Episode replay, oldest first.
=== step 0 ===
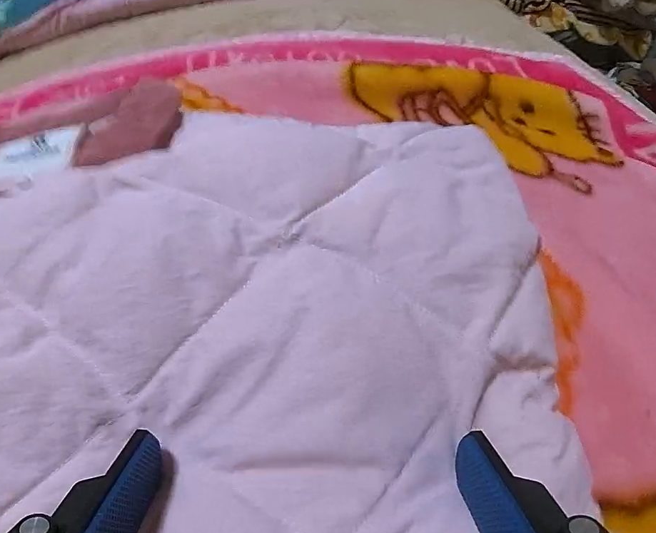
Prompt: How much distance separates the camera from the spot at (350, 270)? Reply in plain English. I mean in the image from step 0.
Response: The spot at (350, 270) has a depth from the camera of 13.9 cm.

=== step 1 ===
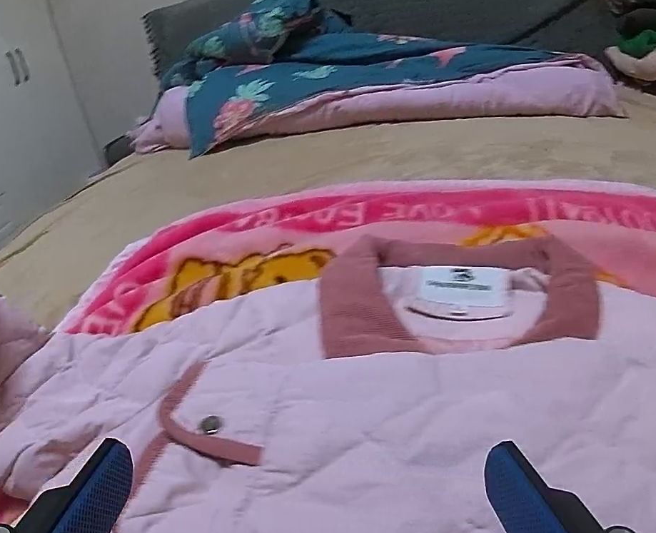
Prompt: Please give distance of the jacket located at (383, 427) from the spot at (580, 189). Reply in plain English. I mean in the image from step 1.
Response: As the crow flies, the jacket located at (383, 427) to the spot at (580, 189) is 48.3 cm.

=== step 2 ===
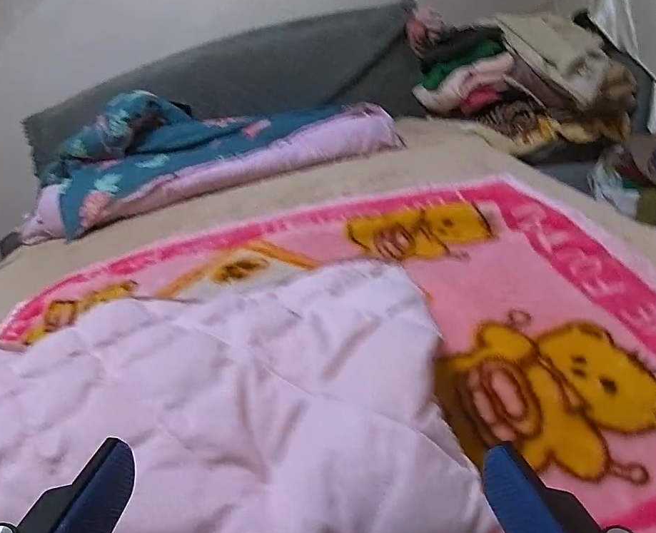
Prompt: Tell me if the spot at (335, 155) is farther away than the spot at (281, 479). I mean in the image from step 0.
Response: Yes

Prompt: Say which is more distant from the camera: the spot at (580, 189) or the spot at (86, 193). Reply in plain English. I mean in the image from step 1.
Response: As for the spot at (580, 189) and the spot at (86, 193), the farther away is the spot at (86, 193).

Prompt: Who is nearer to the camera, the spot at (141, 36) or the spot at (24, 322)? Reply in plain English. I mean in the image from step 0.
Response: Looking at the spot at (141, 36) and the spot at (24, 322), what sits nearer the lens is the spot at (24, 322).

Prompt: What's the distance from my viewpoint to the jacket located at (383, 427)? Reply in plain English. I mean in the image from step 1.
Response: Looking through the camera, the jacket located at (383, 427) is about 21.6 cm away.

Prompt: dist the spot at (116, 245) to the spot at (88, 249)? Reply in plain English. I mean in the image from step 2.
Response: As the crow flies, the spot at (116, 245) to the spot at (88, 249) is 15.4 cm.

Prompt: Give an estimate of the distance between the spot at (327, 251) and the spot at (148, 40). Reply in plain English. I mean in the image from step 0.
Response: The vector from the spot at (327, 251) to the spot at (148, 40) has a length of 68.3 cm.

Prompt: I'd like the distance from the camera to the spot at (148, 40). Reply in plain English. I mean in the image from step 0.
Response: From where the picture was taken, the spot at (148, 40) is about 62.5 cm away.

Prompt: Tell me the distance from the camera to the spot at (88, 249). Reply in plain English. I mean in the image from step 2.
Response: The camera depth at the spot at (88, 249) is 118.2 cm.

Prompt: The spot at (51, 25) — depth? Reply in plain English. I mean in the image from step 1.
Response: Looking through the camera, the spot at (51, 25) is about 196.3 cm away.

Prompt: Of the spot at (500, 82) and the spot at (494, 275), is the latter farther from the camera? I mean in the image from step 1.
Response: No

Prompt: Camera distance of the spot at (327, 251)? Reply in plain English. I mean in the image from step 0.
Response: The spot at (327, 251) lies at roughly 14.4 cm from the camera.

